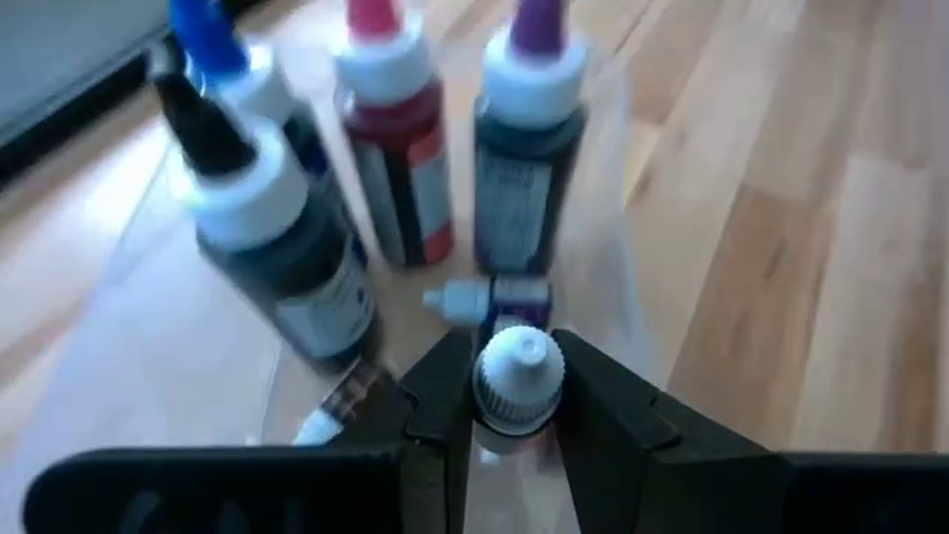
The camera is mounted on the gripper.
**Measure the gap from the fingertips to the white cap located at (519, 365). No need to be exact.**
about 3 cm

